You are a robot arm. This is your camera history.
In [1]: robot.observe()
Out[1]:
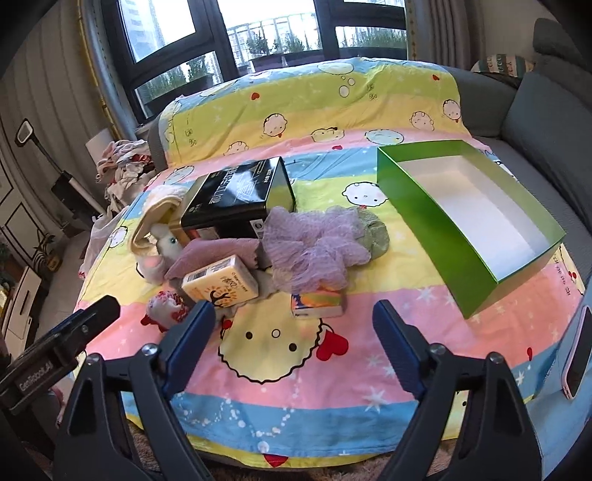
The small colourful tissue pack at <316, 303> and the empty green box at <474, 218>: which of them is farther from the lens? the empty green box
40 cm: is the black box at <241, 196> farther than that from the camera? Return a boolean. false
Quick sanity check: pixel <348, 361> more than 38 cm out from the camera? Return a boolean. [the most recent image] false
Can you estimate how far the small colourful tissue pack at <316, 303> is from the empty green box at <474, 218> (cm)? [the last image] roughly 27.9 cm
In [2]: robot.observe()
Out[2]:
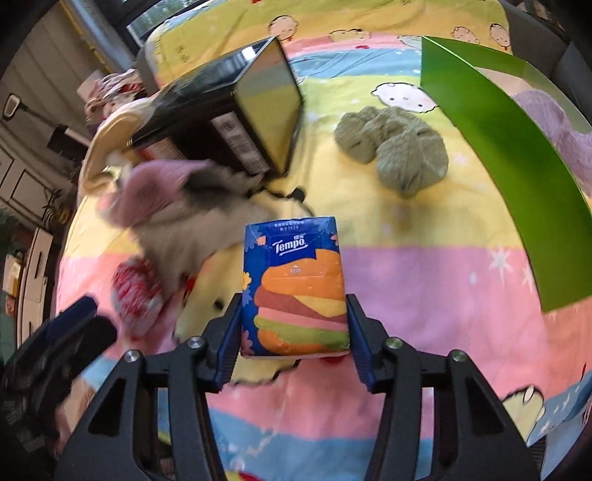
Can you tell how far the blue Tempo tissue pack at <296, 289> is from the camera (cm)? roughly 10.3 cm
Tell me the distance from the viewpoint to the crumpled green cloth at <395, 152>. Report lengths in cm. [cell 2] roughly 12.8 cm
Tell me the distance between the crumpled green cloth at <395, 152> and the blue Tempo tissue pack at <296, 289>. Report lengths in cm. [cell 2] roughly 10.4 cm
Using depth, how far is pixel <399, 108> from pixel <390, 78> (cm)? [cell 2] roughly 11.0 cm
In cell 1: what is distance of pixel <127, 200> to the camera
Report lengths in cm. roughly 64.8 cm
